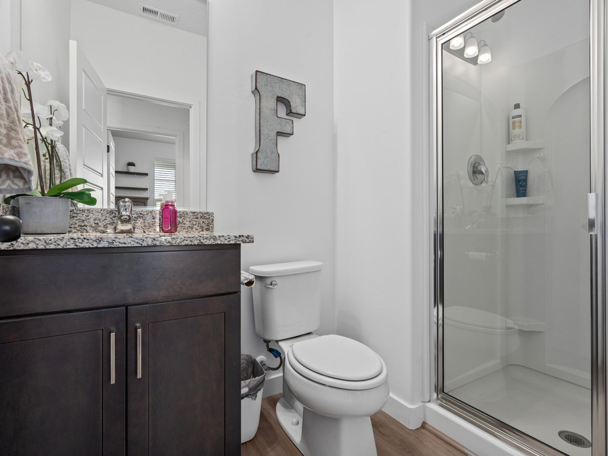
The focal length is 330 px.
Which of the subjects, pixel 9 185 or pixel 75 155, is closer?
pixel 9 185

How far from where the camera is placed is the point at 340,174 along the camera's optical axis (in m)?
2.04

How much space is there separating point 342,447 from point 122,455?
727 millimetres

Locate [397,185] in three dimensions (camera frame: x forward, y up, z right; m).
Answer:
(1.64, 0.21, 0.46)

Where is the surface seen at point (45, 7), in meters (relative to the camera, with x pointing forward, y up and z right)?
(1.34, 0.87, -1.01)

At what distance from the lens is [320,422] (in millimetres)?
1308

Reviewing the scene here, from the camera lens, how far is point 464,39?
5.08 feet

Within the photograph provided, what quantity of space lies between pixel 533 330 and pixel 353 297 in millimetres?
878

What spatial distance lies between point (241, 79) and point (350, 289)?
1.31 meters

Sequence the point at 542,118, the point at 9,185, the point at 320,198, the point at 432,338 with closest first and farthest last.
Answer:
the point at 9,185 < the point at 542,118 < the point at 432,338 < the point at 320,198

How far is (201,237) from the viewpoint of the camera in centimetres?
109

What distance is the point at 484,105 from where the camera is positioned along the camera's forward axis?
5.04 ft

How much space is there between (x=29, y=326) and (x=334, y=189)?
1.58 m

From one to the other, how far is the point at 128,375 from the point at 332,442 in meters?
0.77

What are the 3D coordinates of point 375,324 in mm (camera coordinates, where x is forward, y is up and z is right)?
(1761, -512, 382)

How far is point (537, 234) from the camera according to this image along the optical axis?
136cm

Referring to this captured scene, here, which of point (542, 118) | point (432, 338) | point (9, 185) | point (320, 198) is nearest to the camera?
point (9, 185)

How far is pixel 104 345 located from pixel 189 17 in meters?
1.51

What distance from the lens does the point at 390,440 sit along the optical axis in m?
1.46

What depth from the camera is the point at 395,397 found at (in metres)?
1.63

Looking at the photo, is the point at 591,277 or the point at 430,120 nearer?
the point at 591,277

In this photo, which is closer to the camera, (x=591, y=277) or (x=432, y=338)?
(x=591, y=277)

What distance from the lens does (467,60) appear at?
1556 mm
